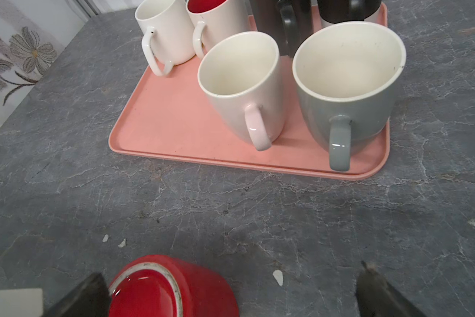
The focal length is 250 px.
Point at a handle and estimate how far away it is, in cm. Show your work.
Pixel: (252, 112)
Edge pixels: (249, 105), (263, 150)
Size in pixels = √((263 - 249)² + (150 - 105)²) = 47 px
Actual size ≈ 3.9 cm
Depth = focal length · actual size / size in pixels = 250 · 3.9 / 47 = 20.7 cm
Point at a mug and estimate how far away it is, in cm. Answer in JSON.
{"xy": [349, 62], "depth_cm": 23.5}
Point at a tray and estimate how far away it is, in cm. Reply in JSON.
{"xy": [168, 126], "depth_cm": 37.8}
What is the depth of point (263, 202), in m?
0.271
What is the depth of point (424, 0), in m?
0.339
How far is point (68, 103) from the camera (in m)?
0.523
